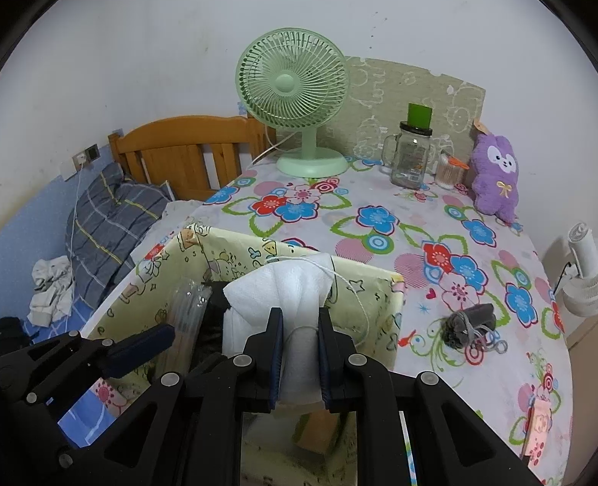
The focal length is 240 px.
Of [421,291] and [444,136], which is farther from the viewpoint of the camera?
[444,136]

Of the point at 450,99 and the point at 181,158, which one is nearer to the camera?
the point at 450,99

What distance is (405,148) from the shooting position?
1.382 feet

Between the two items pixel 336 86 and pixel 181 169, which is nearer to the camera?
pixel 336 86

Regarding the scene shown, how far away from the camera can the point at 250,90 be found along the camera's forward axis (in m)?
0.37

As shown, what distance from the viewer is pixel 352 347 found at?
87 mm

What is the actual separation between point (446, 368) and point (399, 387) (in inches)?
7.17

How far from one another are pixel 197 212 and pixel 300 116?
0.26m

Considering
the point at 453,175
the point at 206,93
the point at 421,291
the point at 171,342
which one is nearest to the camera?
the point at 171,342

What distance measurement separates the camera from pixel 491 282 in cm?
26.1

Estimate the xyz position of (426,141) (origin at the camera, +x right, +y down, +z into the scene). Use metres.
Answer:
(0.262, -0.213, 0.400)

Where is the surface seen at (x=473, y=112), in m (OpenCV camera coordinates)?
(0.432, -0.333, 0.396)

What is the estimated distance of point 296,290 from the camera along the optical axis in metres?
0.12

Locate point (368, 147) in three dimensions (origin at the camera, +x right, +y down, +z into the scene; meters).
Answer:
(0.188, -0.260, 0.579)

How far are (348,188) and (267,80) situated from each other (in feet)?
0.87

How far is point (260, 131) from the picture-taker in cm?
61.3

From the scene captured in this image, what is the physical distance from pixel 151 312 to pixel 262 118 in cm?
40.0

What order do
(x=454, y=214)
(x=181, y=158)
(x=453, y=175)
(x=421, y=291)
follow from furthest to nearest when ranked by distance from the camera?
(x=181, y=158) > (x=453, y=175) > (x=454, y=214) > (x=421, y=291)

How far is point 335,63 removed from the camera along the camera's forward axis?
1.019 ft

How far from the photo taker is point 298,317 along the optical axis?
0.11 meters

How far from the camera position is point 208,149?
2.462 ft

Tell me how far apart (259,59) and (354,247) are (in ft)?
1.21

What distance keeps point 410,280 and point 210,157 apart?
0.77 metres
